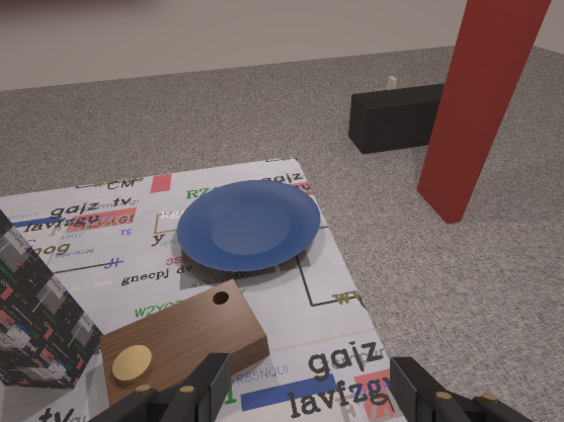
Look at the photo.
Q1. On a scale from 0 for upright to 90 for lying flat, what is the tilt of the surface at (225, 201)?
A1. approximately 68°

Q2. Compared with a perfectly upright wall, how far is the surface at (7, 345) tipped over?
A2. approximately 0°

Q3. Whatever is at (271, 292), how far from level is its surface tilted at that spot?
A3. approximately 0°

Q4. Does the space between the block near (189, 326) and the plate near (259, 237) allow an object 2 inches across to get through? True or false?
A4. false

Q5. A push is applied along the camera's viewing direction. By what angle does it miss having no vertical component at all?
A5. approximately 37°

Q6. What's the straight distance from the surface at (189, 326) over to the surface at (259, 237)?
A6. approximately 7 inches

